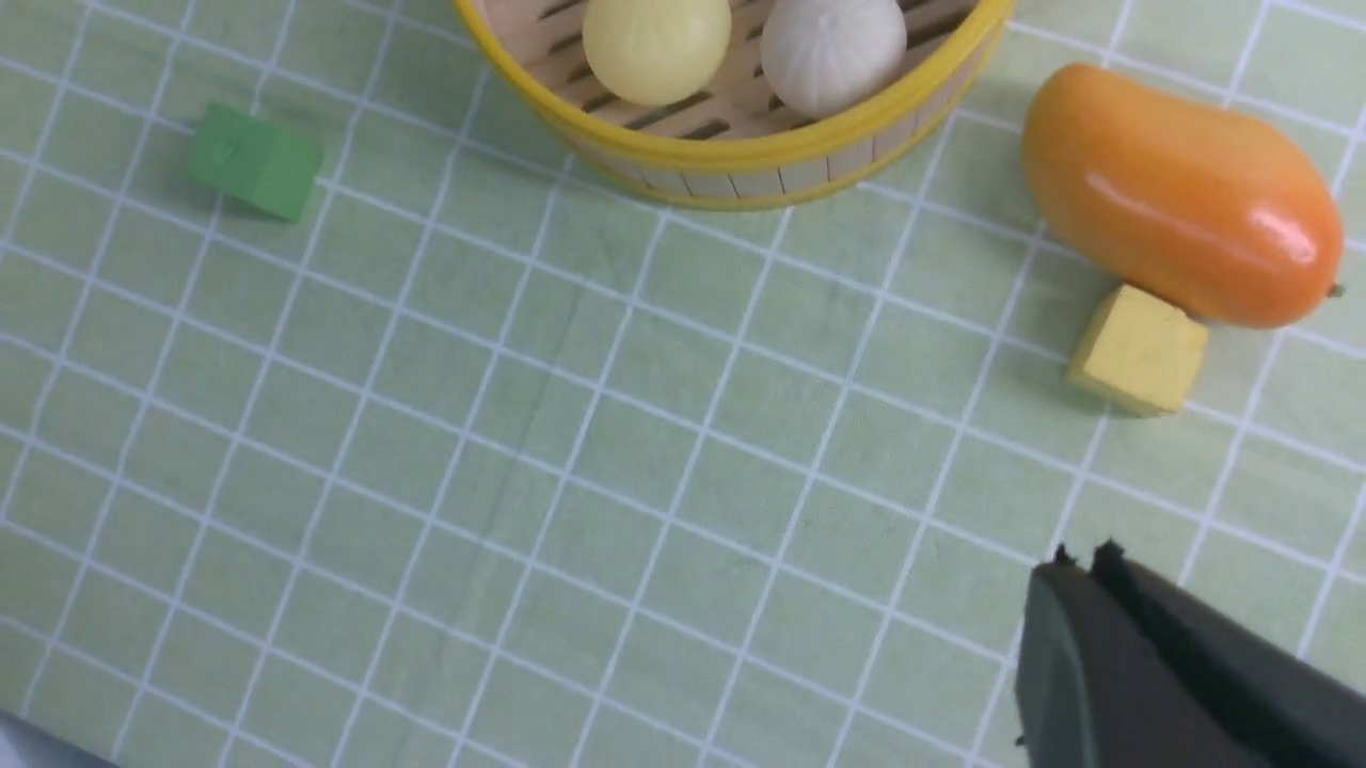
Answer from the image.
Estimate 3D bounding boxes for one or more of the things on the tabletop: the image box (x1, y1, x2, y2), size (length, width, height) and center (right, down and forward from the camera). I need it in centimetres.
1. orange squash: [1022, 64, 1344, 329]; [11.5, 6.3, 6.1]; [17.5, -6.5, 35.2] cm
2. green block: [188, 102, 323, 222]; [4.5, 3.5, 3.6]; [-18.5, -9.6, 43.8] cm

